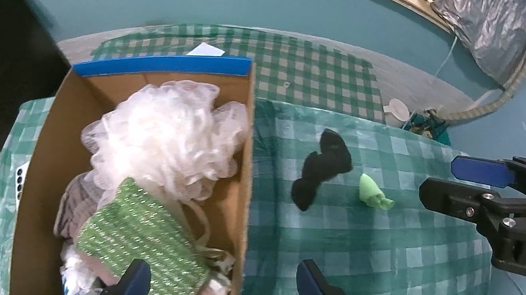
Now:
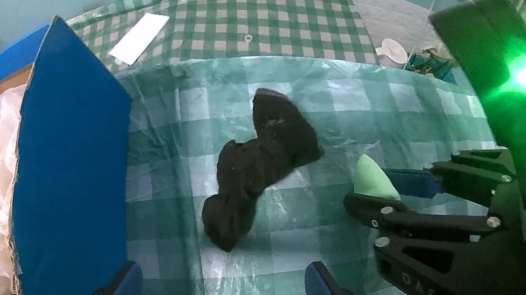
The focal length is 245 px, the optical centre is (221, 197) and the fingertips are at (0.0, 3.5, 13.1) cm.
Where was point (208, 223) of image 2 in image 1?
[294, 194]
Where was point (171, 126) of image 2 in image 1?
[273, 138]
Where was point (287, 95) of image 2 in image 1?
[339, 134]
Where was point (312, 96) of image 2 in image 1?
[347, 137]
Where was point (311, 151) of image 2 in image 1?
[347, 167]
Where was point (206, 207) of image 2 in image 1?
[294, 186]
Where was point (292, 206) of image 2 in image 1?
[334, 193]
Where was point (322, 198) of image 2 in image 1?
[348, 192]
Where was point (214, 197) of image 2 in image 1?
[300, 180]
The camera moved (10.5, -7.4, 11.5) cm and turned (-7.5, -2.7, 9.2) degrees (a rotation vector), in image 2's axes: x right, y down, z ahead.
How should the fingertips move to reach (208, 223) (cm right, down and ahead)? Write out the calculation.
In image 1: (294, 194)
Lens distortion: small
With the camera's turn undone = (294, 194) rotated by (7.5, 2.7, -9.2) degrees = (304, 149)
Disparity in x = 304 − 208 = 96 px
Pixels from centre = 304 − 221 = 83 px
Depth = (focal length × move right − pixels from centre × move ahead) ÷ disparity = (245 × 10.5 − 83 × 11.5) ÷ 96 = (2572.5 − 954.5) ÷ 96 = 1618 ÷ 96 = 16.9 cm
Right of the camera = (x − centre x) × depth ÷ focal length = (208 − 221) × 16.9 ÷ 245 = -0.9 cm
Down from the camera = (y − centre y) × depth ÷ focal length = (223 − 197) × 16.9 ÷ 245 = 1.8 cm
Offset = (right, down, depth) − fingertips = (-0.9, 1.8, 16.9) − (0.0, 3.5, 13.1) = (-0.9, -1.7, 3.8) cm
Is that point where the fingertips would close? no
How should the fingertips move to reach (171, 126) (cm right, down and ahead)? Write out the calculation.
In image 1: (273, 138)
Lens distortion: small
With the camera's turn undone = (273, 138) rotated by (7.5, 2.7, -9.2) degrees = (274, 93)
Disparity in x = 274 − 171 = 103 px
Pixels from centre = 274 − 221 = 53 px
Depth = (focal length × move right − pixels from centre × move ahead) ÷ disparity = (245 × 10.5 − 53 × 11.5) ÷ 103 = (2572.5 − 609.5) ÷ 103 = 1963 ÷ 103 = 19.1 cm
Right of the camera ≈ -4.1 cm
Down from the camera ≈ -5.8 cm
Offset = (right, down, depth) − fingertips = (-4.1, -5.8, 19.1) − (0.0, 3.5, 13.1) = (-4.1, -9.3, 6.0) cm
Is that point where the fingertips would close? no
